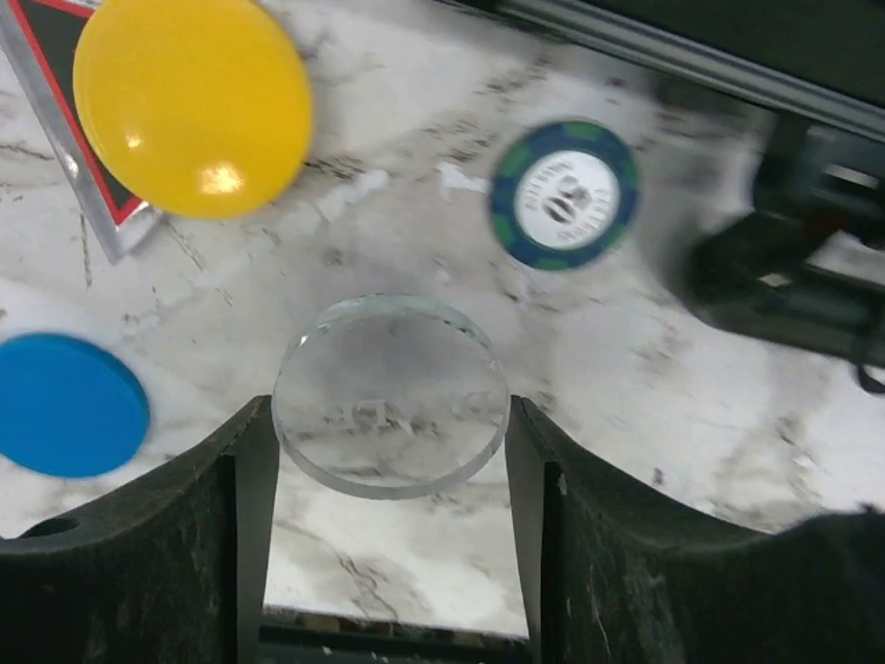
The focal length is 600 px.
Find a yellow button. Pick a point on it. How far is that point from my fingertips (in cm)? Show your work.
Where the fingertips would meet: pixel (398, 411), depth ≈ 14.9 cm
Yellow button: pixel (190, 75), depth ≈ 12.4 cm
Ahead = object depth − fingertip depth = 12.4 − 14.9 = -2.5 cm
Right of the fingertips ≈ -4.2 cm
Down from the fingertips ≈ -7.3 cm
Total distance = √(ahead² + right² + down²) = √((-2.5)² + (-4.2)² + (-7.3)²) = 8.8 cm
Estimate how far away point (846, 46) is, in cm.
9.7
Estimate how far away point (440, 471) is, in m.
0.145
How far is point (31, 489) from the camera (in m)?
0.195
